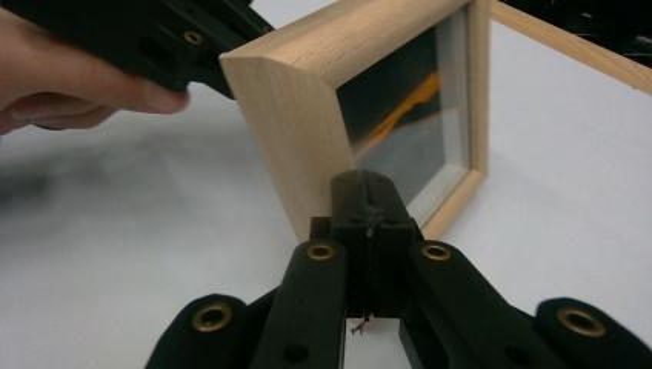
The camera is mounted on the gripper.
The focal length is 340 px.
Q: dist the point at (136, 156) to the point at (362, 82) in cm?
A: Approximately 17.1 centimetres
Q: Tell me the distance from the viewpoint to the point at (526, 303). In cm, please.
A: Approximately 16.6 centimetres
Q: For this image, determine the depth of the point at (362, 82). In cm, please.
A: Approximately 11.3 centimetres
